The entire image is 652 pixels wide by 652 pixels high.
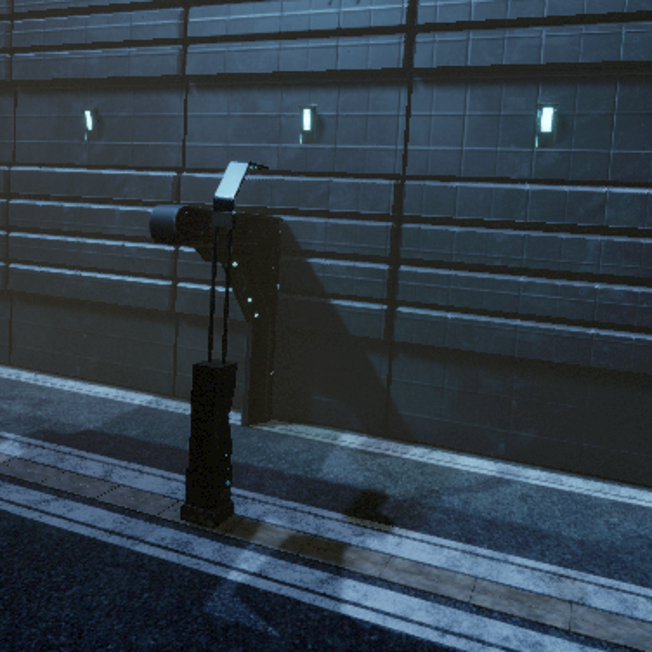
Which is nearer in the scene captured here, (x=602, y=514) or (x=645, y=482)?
(x=602, y=514)

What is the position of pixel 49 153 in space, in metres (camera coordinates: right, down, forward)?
(-7.71, -4.98, 16.61)

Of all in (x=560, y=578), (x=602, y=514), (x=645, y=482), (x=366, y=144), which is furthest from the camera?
(x=366, y=144)

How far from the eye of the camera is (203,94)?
46.4ft

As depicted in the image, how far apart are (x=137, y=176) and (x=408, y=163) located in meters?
7.37

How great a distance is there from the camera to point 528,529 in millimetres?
9092

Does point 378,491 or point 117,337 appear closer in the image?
point 378,491

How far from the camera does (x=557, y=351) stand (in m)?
10.9

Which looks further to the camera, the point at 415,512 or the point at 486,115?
the point at 486,115

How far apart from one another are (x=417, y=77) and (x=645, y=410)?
849cm

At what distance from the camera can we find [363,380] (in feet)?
43.1

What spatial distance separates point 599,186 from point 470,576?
770 centimetres

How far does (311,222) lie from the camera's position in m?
13.0

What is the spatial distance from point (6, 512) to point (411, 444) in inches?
297

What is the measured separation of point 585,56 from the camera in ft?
32.6

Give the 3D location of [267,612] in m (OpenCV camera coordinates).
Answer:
(-0.63, 3.44, 7.18)

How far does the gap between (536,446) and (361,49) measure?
9.50 m

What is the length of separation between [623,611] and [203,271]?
11.3 m

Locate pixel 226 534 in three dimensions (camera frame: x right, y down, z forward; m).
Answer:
(-1.41, 3.09, 8.88)

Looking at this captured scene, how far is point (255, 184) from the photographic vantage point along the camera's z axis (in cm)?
1354

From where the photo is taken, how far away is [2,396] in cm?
1535

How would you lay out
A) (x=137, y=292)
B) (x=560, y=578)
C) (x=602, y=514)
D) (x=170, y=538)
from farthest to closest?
(x=137, y=292) > (x=602, y=514) > (x=170, y=538) > (x=560, y=578)

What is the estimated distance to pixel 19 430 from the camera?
1301 cm
